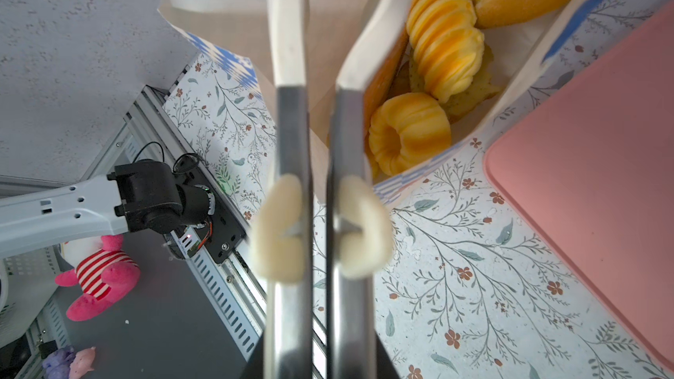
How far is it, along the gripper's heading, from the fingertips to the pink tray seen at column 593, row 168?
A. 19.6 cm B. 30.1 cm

A. 19.6 cm

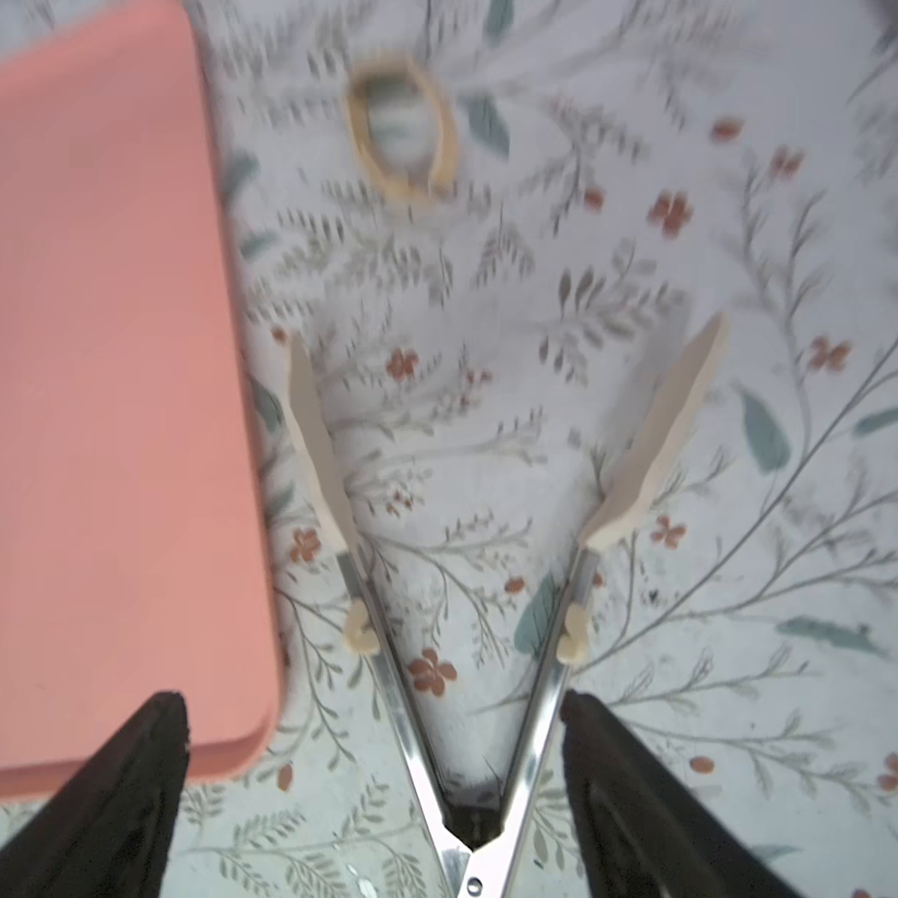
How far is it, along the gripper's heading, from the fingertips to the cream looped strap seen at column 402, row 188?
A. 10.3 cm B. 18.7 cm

B. 18.7 cm

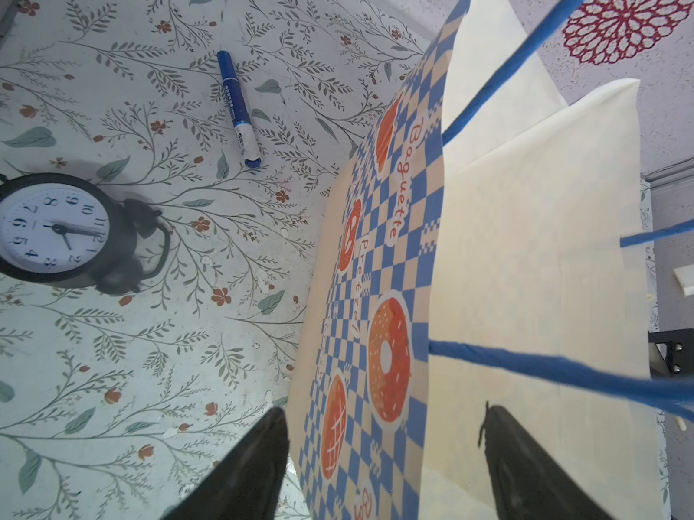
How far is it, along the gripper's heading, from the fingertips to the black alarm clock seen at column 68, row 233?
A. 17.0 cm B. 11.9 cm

A. 17.0 cm

